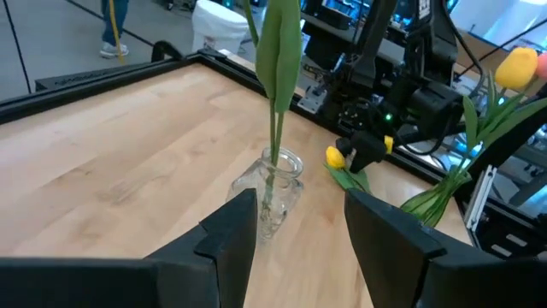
The gap from the gripper tips to the flower located at (515, 71) is around 0.371 meters.
Aligning the TCP with the vase located at (274, 180) requires a shift to the left.
The vase located at (274, 180) has a depth from the camera of 0.282 meters.
